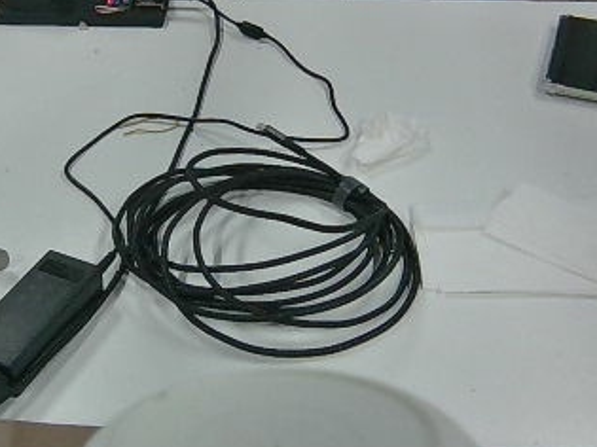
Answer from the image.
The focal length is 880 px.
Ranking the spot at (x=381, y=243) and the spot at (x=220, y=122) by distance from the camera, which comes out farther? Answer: spot at (x=220, y=122)
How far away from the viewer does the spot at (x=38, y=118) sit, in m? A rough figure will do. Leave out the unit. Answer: 0.81
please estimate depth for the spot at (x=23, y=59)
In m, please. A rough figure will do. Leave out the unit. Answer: 0.90
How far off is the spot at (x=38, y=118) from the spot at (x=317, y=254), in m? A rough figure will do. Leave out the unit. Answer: 0.34
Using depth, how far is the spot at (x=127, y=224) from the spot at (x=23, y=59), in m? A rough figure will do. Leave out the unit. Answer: 0.32
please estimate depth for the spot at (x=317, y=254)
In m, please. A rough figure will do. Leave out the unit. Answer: 0.63
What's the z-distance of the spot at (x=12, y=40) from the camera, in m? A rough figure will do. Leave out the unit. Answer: 0.93
